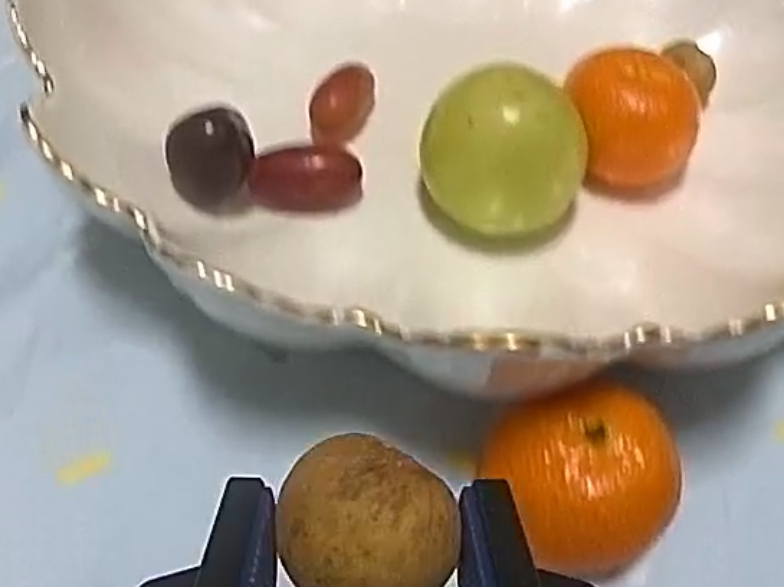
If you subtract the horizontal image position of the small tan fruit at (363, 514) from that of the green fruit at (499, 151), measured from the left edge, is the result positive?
yes

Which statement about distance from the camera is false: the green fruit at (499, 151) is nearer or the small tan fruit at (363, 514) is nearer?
the green fruit is nearer

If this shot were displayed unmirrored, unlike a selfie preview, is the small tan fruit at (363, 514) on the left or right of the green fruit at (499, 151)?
left

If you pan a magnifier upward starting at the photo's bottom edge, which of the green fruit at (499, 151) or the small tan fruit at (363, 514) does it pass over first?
the small tan fruit

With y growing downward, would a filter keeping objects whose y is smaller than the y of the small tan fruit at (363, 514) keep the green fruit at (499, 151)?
yes

